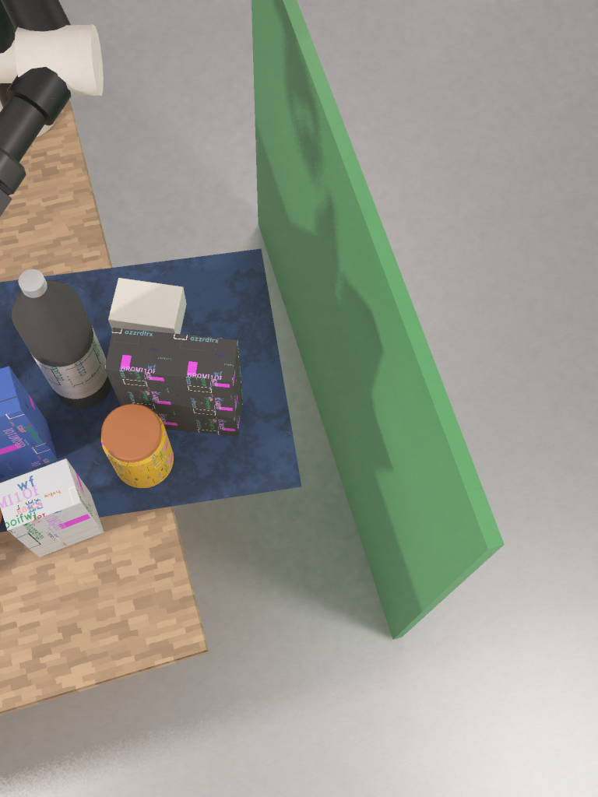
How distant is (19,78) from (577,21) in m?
1.90

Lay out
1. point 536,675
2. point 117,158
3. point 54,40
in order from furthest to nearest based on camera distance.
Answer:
point 117,158 → point 536,675 → point 54,40

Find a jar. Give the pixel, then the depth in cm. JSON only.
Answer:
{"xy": [137, 445], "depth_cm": 118.3}

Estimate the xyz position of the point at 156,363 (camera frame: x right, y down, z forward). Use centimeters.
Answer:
(-18.0, -4.4, 113.7)

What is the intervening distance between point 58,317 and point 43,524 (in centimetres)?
26.2

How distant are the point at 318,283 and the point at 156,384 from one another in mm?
540

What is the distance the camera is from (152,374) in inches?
44.69

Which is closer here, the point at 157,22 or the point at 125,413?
the point at 125,413

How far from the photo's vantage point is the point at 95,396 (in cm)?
131.6

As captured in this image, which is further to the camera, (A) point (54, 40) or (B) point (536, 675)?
(B) point (536, 675)

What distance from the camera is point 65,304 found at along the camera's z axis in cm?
111.2

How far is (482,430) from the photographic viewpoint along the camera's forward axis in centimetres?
202.2

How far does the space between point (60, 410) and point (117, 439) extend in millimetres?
193

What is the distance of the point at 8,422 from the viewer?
3.730 ft

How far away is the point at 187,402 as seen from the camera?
1.22 meters

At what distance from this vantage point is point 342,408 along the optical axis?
5.649ft

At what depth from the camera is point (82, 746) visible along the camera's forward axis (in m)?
1.76

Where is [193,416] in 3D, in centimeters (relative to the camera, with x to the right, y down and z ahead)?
(-14.8, 2.5, 126.3)
